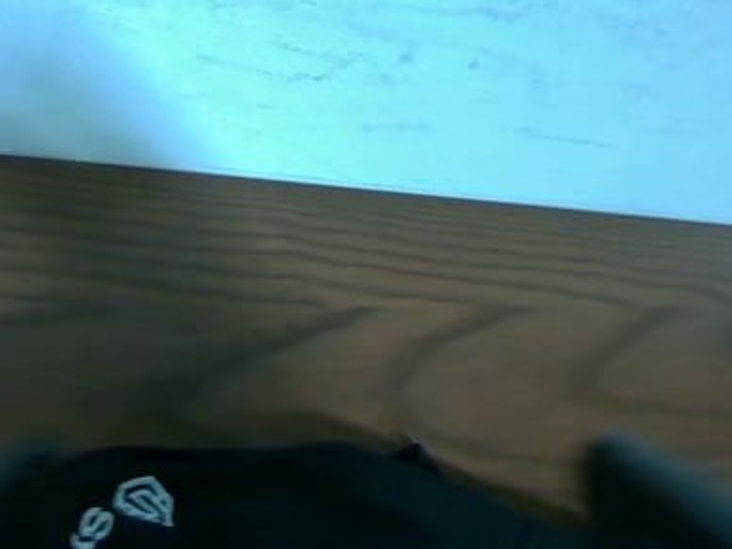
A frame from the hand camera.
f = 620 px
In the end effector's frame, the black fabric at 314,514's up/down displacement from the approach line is 9.5 centimeters down.
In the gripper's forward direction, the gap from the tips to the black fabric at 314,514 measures 7.2 centimeters.
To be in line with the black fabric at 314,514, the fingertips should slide 0.2 centimeters left.
